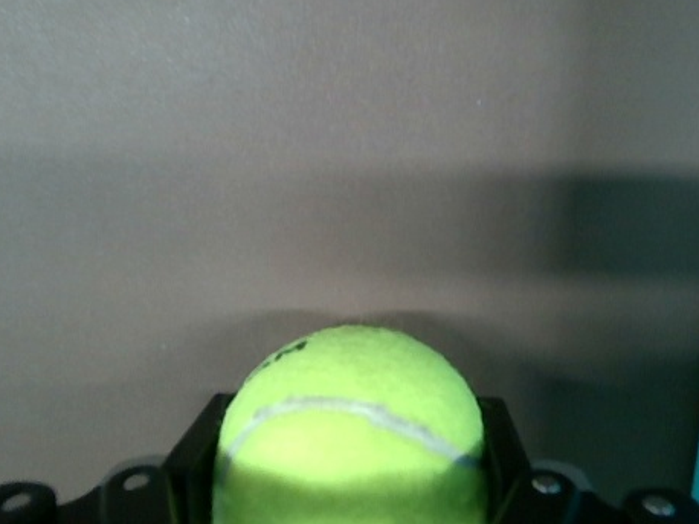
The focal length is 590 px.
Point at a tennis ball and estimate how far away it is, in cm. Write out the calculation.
Pixel: (347, 469)
Endpoints: (219, 449), (481, 449)
Span in the image = 481 − 219 = 262 px
Actual span ≈ 5.8 cm
Distance = focal length × actual span / span in the image = 590 × 5.8 / 262 = 13.1 cm
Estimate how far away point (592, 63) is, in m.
0.162
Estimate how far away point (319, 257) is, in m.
0.165
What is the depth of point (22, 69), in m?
0.153
